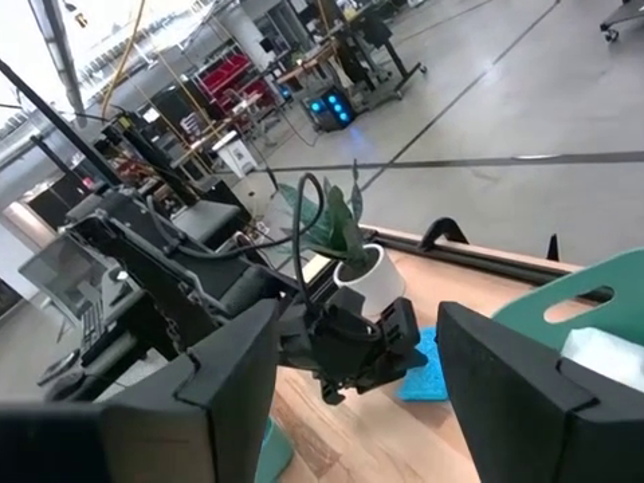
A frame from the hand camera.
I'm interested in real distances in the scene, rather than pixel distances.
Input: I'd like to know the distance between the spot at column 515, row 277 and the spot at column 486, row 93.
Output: 350cm
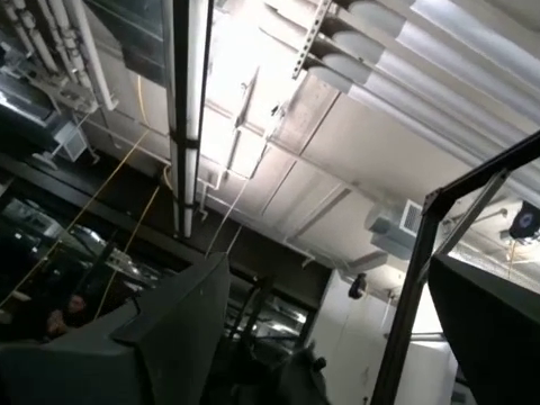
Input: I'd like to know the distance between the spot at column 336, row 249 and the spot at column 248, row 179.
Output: 156cm
